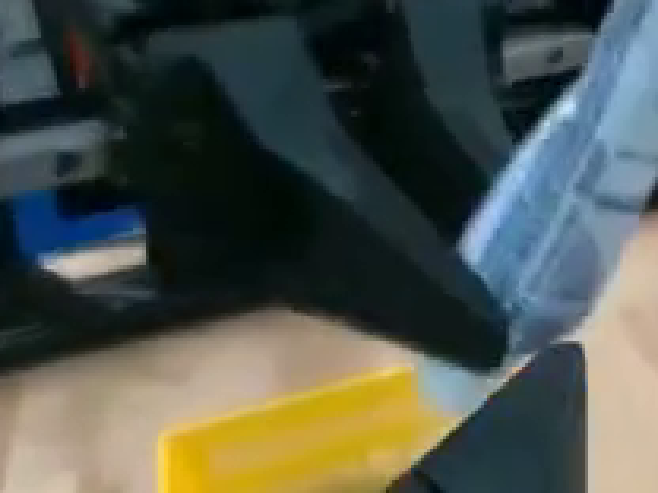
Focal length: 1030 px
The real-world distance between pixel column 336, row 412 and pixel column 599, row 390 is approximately 14 cm.
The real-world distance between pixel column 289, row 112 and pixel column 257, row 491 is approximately 31 cm.
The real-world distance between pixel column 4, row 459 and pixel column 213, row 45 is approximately 44 cm.
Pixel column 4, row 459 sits 58 cm from the camera.
